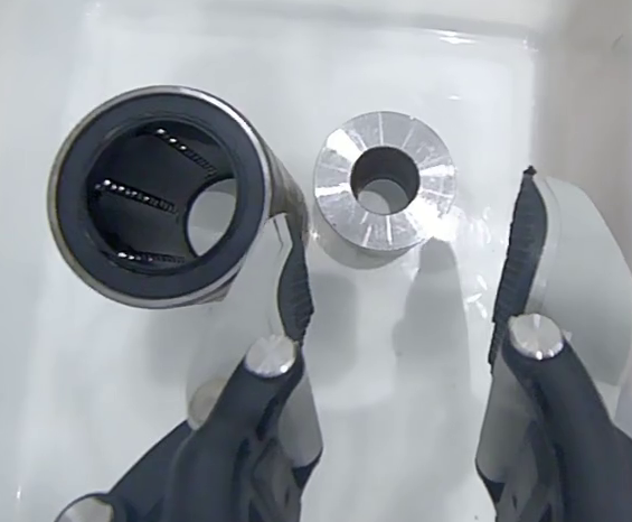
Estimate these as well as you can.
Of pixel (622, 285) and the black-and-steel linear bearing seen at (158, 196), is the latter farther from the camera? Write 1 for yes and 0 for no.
1
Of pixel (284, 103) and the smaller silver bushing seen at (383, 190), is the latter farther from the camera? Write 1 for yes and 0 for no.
0
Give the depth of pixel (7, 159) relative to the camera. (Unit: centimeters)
20.9
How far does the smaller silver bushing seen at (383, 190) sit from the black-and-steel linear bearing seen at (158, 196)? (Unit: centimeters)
6.5
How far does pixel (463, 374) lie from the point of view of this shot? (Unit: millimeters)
189
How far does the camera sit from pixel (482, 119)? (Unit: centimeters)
18.9
